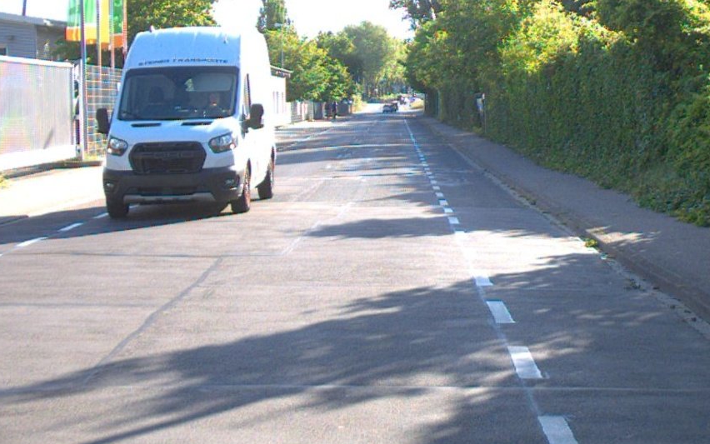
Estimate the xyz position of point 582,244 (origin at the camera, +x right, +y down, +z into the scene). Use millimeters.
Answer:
(2682, 251, 15787)

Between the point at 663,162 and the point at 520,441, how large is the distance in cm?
1588

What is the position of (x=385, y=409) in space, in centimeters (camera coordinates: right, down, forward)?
(16, 93, 712)

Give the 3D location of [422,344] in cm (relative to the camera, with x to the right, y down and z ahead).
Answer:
(45, 77, 901)

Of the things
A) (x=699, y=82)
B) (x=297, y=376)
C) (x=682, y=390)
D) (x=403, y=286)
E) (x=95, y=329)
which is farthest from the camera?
(x=699, y=82)

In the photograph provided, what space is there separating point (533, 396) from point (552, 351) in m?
1.35

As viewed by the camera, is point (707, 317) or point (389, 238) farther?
point (389, 238)

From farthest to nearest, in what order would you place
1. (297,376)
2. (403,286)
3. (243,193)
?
(243,193) > (403,286) > (297,376)

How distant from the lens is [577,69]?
30880 mm

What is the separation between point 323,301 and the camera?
11042 mm

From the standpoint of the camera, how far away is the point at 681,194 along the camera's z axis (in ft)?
60.6

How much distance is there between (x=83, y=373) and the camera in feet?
27.3

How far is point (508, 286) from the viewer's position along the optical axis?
468 inches

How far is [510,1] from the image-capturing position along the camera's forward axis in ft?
159

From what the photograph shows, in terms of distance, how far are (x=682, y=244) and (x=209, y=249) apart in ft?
17.2

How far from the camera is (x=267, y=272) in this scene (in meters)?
13.0

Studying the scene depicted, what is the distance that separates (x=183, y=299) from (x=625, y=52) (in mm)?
15089

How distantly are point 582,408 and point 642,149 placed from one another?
53.8 feet

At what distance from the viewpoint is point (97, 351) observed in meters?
9.03

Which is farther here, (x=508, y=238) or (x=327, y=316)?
(x=508, y=238)

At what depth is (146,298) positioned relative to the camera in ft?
37.6

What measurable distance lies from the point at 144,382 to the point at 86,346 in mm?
1471

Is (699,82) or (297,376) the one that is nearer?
(297,376)
